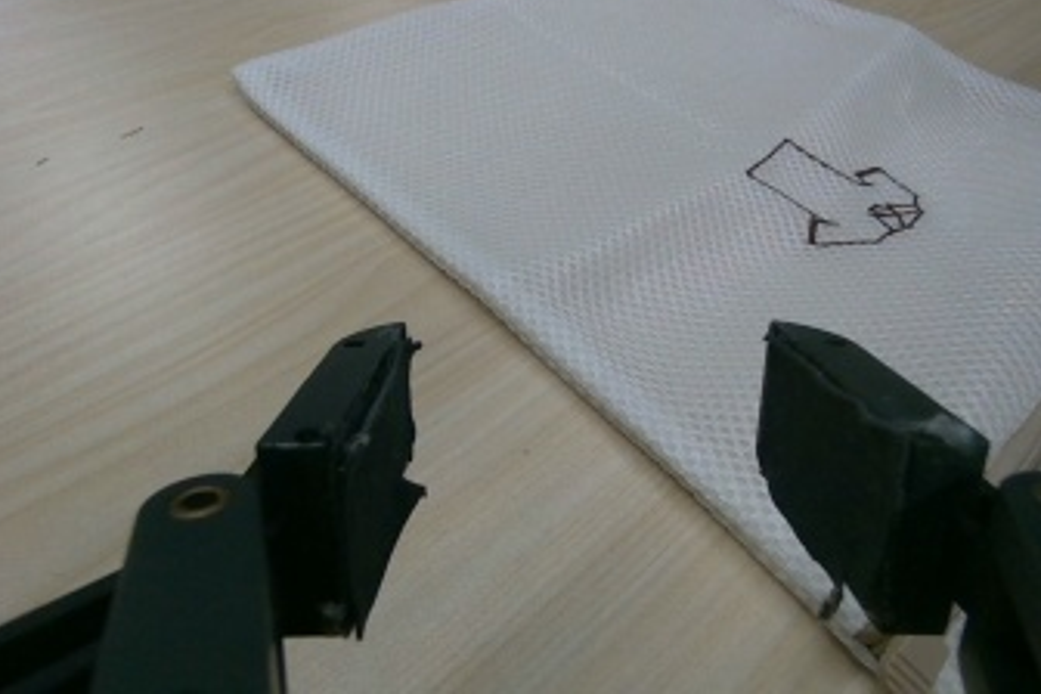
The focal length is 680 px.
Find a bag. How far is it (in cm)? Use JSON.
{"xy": [683, 150], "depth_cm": 28.8}
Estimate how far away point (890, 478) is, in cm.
7.3
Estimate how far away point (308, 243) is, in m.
0.236
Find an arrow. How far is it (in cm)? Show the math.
Position in the image: (834, 196)
Edge pixels: (746, 175), (909, 226)
Apparent span = √((909 − 746)² + (226 − 175)²) = 171 px
Physical span ≈ 6.7 cm
Depth = focal length × physical span / apparent span = 680 × 6.7 / 171 = 26.6 cm
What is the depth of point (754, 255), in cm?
24.9
